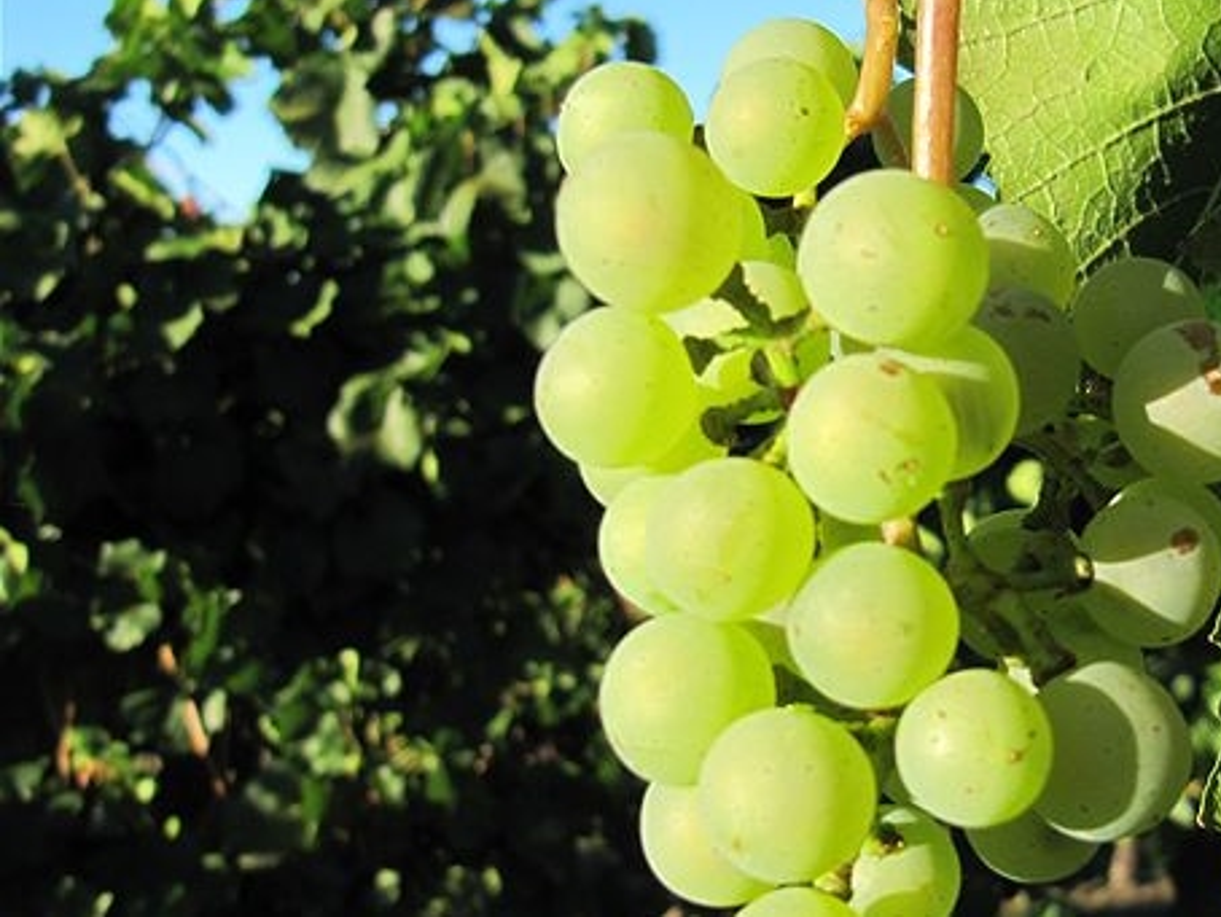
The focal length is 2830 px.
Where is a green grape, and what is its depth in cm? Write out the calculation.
Position in the image: (894, 259)
Edges: (805, 232), (985, 286)
Apparent size = √((985 − 805)² + (286 − 232)²) = 188 px
Physical size ≈ 1.5 cm
Depth = focal length × physical size ÷ apparent size = 2830 × 1.5 ÷ 188 = 22.6 cm
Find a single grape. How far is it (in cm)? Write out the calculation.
Position in the image: (649, 221)
Edges: (558, 208), (740, 237)
Apparent size = √((740 − 558)² + (237 − 208)²) = 184 px
Physical size ≈ 1.6 cm
Depth = focal length × physical size ÷ apparent size = 2830 × 1.6 ÷ 184 = 24.6 cm
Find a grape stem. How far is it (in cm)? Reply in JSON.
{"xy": [883, 28], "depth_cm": 25.0}
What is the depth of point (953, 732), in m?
0.226
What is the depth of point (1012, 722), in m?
0.228
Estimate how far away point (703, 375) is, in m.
0.253
